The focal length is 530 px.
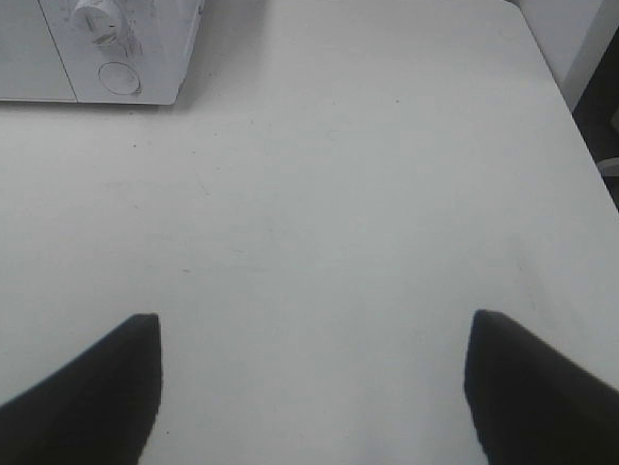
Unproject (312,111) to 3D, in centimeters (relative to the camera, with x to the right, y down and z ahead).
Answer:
(0.3, -12.2, 53.6)

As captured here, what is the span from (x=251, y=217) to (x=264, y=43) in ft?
0.842

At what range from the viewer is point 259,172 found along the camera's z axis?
0.481 metres

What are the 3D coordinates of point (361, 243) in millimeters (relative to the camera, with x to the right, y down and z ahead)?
(42, 9, 436)

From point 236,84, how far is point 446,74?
230mm

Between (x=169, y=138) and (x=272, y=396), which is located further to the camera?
(x=169, y=138)

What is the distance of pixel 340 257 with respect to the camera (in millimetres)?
427

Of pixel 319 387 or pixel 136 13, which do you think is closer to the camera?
pixel 319 387

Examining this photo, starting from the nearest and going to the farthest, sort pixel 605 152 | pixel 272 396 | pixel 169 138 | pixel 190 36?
1. pixel 272 396
2. pixel 169 138
3. pixel 190 36
4. pixel 605 152

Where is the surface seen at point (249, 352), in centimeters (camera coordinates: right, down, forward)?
(-4.2, 8.3, 37.7)

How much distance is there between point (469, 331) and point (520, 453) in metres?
0.304

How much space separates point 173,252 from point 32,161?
0.170 meters

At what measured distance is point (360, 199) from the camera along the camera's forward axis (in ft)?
1.526

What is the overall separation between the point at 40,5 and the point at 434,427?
0.436 meters

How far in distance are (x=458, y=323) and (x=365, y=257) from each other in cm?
8.6

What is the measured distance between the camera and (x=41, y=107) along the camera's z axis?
52.6 cm

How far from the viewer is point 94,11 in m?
0.415

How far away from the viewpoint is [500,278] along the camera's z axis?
0.419 metres

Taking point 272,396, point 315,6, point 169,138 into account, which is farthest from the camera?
point 315,6

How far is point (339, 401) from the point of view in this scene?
0.357 metres

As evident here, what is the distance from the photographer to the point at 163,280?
0.411m

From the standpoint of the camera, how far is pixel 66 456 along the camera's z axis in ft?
0.255

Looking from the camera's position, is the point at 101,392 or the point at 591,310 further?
the point at 591,310
